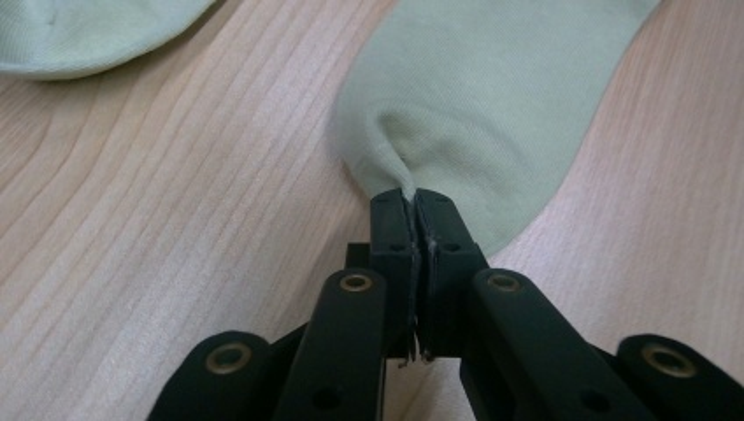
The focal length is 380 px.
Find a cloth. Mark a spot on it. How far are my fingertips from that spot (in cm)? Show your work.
Where the fingertips would meet: pixel (404, 236), depth ≈ 11.4 cm
Cloth: pixel (469, 99), depth ≈ 11.0 cm
Ahead = object depth - fingertip depth = 11.0 - 11.4 = -0.4 cm
Right of the fingertips ≈ 1.8 cm
Down from the fingertips ≈ -4.0 cm
Total distance = √(ahead² + right² + down²) = √((-0.4)² + 1.8² + (-4.0)²) = 4.4 cm
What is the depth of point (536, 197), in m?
0.12
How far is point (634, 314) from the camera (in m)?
0.11
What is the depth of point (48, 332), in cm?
10.4
